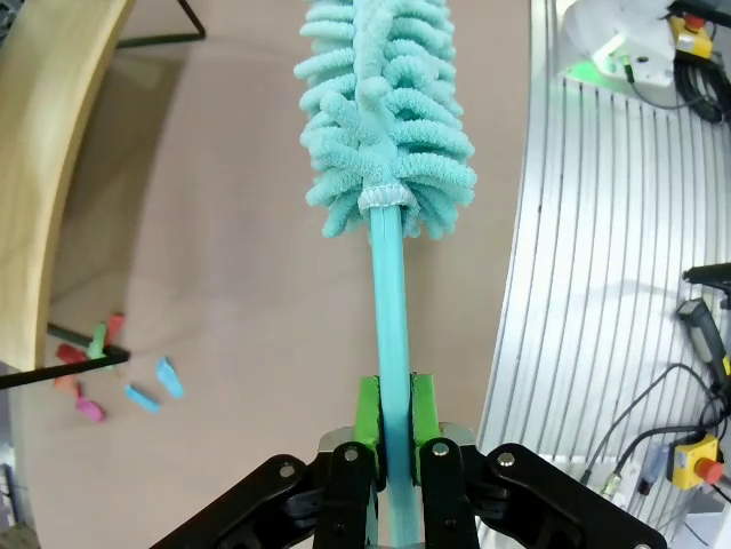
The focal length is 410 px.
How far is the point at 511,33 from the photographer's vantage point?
42.4cm

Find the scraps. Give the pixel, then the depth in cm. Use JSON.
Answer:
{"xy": [145, 400], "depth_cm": 41.2}

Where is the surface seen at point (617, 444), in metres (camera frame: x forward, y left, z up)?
(0.529, -0.384, -0.251)

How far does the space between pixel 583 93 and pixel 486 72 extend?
26.4 centimetres

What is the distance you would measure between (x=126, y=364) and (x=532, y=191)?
58.3cm

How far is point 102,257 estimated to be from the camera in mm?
425

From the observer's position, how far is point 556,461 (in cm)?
53.5

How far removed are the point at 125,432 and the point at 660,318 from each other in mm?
774

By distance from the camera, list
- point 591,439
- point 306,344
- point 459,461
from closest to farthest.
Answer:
1. point 459,461
2. point 306,344
3. point 591,439

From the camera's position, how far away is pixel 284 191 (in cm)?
42.1

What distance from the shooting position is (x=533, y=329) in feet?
1.812

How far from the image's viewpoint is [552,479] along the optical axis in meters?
0.088

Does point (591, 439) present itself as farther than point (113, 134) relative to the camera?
Yes

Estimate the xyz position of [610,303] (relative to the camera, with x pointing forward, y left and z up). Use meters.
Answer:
(0.548, -0.360, -0.033)

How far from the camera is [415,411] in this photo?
12.3 cm

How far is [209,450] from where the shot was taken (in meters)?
0.412

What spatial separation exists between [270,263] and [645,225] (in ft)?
1.837

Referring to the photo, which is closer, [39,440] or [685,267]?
[39,440]
